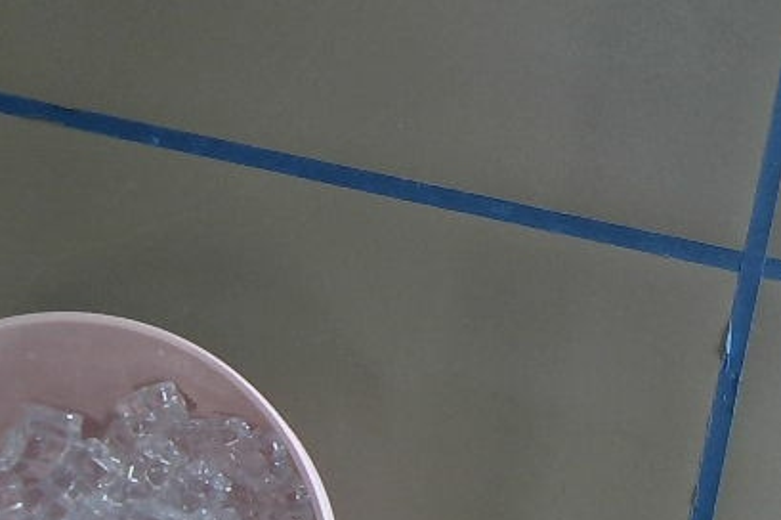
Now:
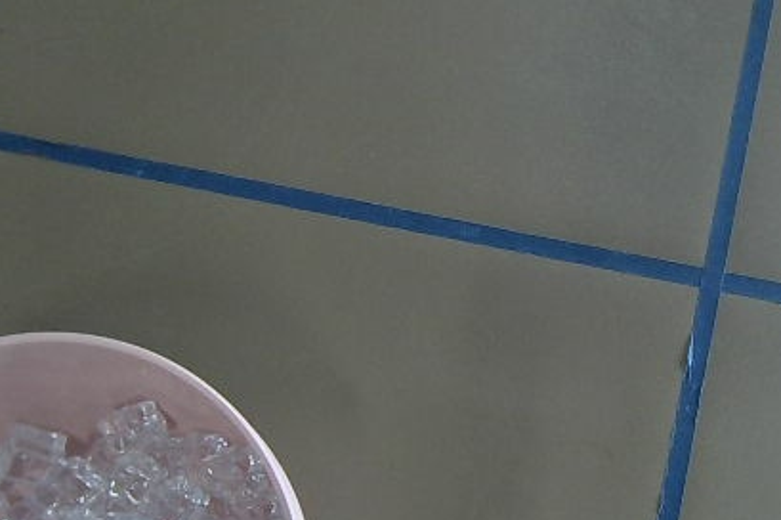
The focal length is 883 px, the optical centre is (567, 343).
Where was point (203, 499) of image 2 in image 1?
[225, 485]
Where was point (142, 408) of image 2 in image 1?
[161, 389]
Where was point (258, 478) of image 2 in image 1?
[282, 465]
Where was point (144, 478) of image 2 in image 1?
[163, 463]
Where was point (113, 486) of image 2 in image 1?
[132, 471]
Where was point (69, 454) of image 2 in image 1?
[86, 435]
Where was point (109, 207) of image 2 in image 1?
[125, 177]
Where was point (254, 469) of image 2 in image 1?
[279, 455]
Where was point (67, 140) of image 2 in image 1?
[81, 106]
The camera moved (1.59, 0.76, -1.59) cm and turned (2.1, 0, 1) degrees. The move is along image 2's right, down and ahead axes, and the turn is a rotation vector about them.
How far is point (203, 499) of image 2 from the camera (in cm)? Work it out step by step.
Match in image 1: (225, 485)
Lens distortion: small
With the camera's turn undone = (225, 485) rotated by (-2.1, 0, -1) degrees = (226, 524)
Parallax in y = 524 - 499 = 25 px
Pixels from centre = 524 - 343 = 181 px
Depth = (focal length * move down - pixels from centre * move ahead) / parallax = (883 * 0.76 - 181 * (-1.59)) / 25 = (671.08 - (-287.79)) / 25 = 958.87 / 25 = 38.4 cm
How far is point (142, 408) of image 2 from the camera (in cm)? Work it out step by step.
Match in image 1: (161, 389)
Lens distortion: small
With the camera's turn undone = (161, 389) rotated by (-2.1, 0, -1) degrees = (161, 429)
Parallax in y = 429 - 408 = 21 px
Pixels from centre = 429 - 343 = 86 px
Depth = (focal length * move down - pixels from centre * move ahead) / parallax = (883 * 0.76 - 86 * (-1.59)) / 21 = (671.08 - (-136.74)) / 21 = 807.82 / 21 = 38.5 cm
